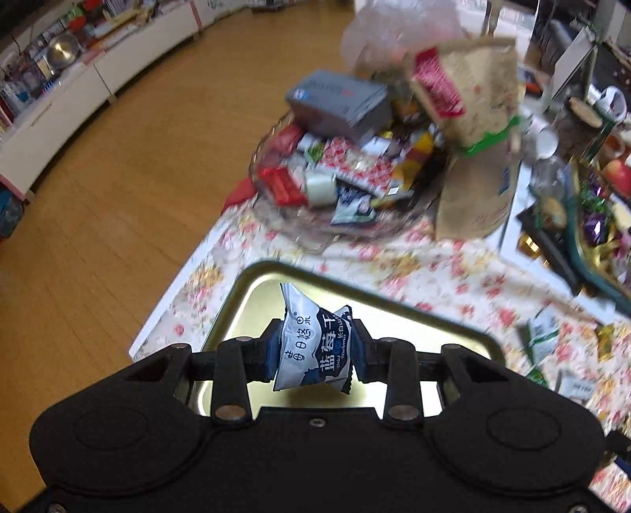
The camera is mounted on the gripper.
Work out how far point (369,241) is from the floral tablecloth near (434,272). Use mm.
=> 81
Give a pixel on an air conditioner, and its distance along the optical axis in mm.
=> Not in frame.
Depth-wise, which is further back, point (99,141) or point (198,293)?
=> point (99,141)
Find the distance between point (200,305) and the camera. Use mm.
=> 313
